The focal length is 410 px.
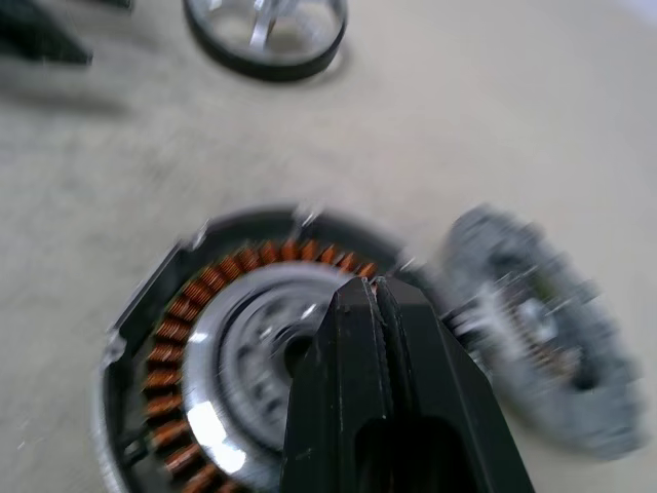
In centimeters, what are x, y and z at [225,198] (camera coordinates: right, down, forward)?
(-3.7, -1.8, 15.6)

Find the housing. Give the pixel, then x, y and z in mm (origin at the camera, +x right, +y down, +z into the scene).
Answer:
[204,339], at (-31, 24, 106)

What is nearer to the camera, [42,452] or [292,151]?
[42,452]

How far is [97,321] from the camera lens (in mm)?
116

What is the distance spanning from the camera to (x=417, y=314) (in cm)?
7.2

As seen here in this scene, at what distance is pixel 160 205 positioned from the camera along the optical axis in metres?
0.147

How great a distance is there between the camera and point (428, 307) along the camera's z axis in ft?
0.244

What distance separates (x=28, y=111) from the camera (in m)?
0.152

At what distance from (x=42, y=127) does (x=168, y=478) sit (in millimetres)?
134

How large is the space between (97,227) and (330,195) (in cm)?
8.7

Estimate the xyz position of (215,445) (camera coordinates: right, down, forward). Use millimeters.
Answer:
(-25, 46, 94)

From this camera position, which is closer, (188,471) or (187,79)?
(188,471)

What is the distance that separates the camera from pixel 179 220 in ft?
0.474

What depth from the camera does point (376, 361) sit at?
63 millimetres

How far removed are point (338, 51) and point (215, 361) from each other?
19.4 centimetres

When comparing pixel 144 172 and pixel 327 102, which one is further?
pixel 327 102

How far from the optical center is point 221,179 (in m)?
0.162
